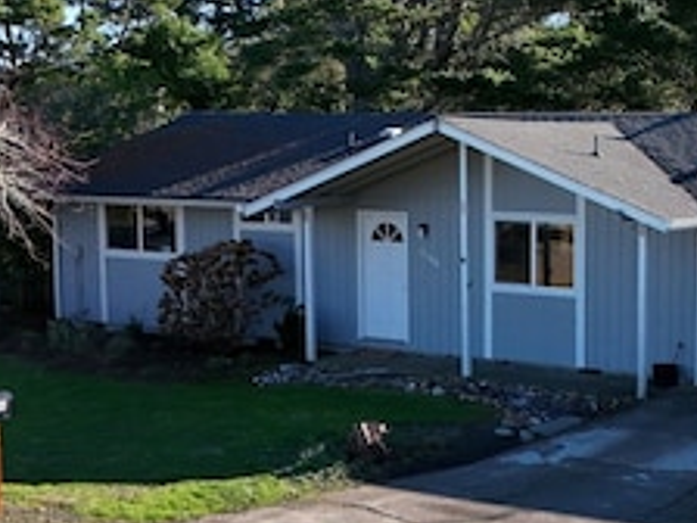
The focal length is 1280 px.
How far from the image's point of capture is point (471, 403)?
15247mm

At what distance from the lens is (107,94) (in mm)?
27639

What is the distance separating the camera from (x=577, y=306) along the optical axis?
54.1 ft

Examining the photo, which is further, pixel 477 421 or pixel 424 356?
pixel 424 356

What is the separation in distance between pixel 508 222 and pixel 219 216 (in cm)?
572

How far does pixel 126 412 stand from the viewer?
51.9ft

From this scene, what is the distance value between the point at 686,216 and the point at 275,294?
7.34m

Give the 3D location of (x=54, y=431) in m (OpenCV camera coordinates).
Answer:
(-3.17, 1.88, 14.79)

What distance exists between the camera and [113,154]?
2454 centimetres

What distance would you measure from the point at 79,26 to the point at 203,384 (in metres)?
28.1

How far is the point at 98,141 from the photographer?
26.2m

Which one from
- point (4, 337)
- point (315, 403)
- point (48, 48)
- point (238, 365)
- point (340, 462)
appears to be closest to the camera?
point (340, 462)

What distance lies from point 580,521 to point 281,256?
1069cm

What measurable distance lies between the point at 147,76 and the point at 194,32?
152 centimetres

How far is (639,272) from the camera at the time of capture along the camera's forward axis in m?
15.3

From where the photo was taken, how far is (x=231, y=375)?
18401 mm

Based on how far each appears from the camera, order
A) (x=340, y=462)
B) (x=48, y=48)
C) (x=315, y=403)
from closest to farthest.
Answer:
(x=340, y=462) → (x=315, y=403) → (x=48, y=48)

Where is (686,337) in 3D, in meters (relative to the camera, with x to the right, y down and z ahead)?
(4.29, 0.97, 15.88)

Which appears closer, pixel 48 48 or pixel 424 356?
pixel 424 356

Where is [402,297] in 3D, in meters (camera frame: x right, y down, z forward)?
(0.80, 0.52, 18.65)

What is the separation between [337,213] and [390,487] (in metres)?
8.32

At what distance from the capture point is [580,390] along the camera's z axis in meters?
15.6
